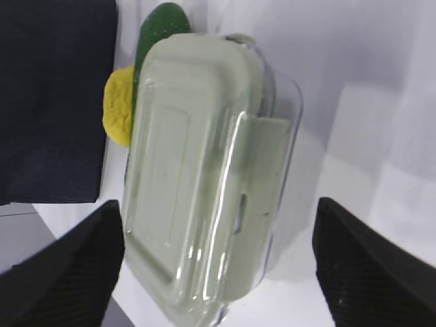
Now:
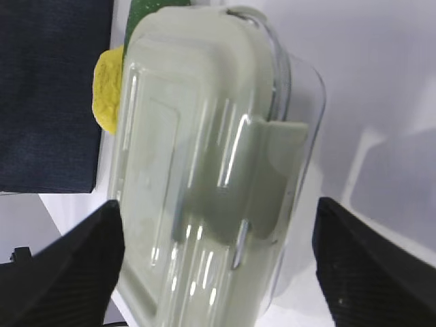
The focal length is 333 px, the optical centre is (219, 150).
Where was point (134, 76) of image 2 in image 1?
[149, 90]
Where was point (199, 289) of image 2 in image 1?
[207, 254]
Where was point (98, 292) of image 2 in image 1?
on the gripper
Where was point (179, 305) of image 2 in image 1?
[190, 269]
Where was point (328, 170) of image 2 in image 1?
[307, 161]
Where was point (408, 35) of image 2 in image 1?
[361, 54]
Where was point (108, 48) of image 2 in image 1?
[114, 68]
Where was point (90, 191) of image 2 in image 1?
[94, 201]
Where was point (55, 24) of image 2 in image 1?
[67, 48]
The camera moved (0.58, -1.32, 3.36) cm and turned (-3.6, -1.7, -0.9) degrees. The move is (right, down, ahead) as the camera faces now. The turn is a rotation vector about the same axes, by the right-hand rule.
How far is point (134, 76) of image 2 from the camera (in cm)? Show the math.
In image 1: (149, 90)
Lens distortion: small
Without the rotation = (149, 90) rotated by (3.6, 1.7, 0.9) degrees = (160, 68)
Shift in x = 160 - 134 = 26 px
Pixels from centre = 160 - 219 = -59 px
Depth = (focal length * move right - pixels from centre * move ahead) / shift = (333 * 0.58 - (-59) * 3.36) / 26 = (193.14 - (-198.24)) / 26 = 391.38 / 26 = 15.1 cm
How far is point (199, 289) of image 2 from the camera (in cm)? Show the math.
In image 1: (207, 254)
Lens distortion: small
Without the rotation = (207, 254) rotated by (3.6, 1.7, 0.9) degrees = (216, 231)
Shift in y = 231 - 289 = -58 px
Pixels from centre = 231 - 150 = 81 px
Depth = (focal length * move down - pixels from centre * move ahead) / shift = (333 * (-1.32) - 81 * 3.36) / (-58) = (-439.56 - 272.16) / (-58) = -711.72 / (-58) = 12.3 cm
